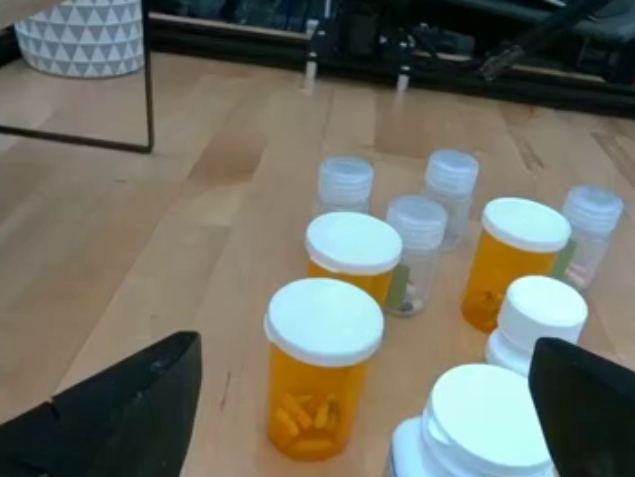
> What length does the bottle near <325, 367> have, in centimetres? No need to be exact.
Roughly 8 centimetres at its longest.
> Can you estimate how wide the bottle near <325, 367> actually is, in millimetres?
Somewhere near 40 millimetres.
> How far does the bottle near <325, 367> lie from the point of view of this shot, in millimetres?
229 millimetres.
